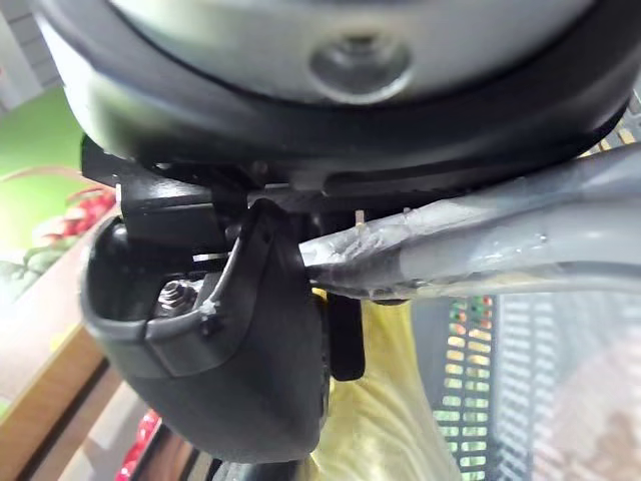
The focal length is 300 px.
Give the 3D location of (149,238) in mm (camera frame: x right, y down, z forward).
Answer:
(-36, -1, 61)

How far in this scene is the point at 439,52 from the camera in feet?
0.14

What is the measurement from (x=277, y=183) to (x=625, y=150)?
65 millimetres

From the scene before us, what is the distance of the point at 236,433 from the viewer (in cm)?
6.6

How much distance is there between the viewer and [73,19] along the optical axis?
1.61 inches

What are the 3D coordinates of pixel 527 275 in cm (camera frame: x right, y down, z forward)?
(4.1, 0.6, 6.1)

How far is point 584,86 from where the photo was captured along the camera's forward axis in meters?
0.05

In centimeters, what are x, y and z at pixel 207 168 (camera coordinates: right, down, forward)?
(-2.2, -1.5, 5.7)

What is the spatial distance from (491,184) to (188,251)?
2.58 inches

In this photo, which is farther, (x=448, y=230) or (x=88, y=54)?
(x=448, y=230)

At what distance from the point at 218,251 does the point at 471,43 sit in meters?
0.06

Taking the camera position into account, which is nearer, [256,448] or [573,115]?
[573,115]

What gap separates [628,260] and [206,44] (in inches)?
3.03

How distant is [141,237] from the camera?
0.06 metres

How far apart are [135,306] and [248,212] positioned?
0.03m

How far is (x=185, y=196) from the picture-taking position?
5.7cm

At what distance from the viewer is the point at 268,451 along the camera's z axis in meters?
0.07

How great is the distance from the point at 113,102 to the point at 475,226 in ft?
0.23

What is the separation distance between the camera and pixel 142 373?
0.05m

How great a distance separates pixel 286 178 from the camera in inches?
2.41
